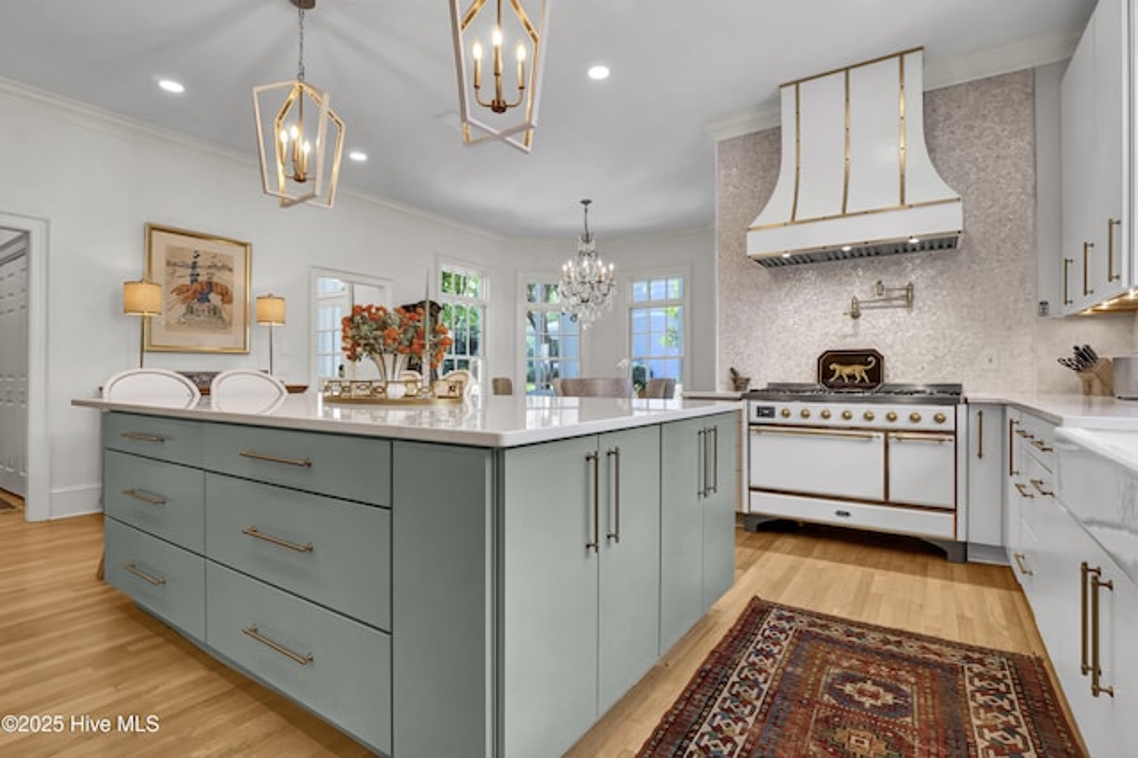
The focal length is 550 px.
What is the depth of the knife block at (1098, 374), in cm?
271.9
